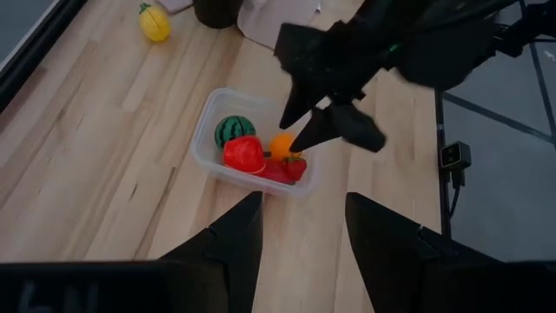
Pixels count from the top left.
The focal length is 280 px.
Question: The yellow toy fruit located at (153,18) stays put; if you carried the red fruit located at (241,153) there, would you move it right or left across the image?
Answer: Left

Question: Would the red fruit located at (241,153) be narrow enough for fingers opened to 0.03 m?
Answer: No

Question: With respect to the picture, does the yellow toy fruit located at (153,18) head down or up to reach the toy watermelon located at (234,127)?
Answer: Down

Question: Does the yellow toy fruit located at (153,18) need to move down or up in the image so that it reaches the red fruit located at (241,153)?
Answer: Down

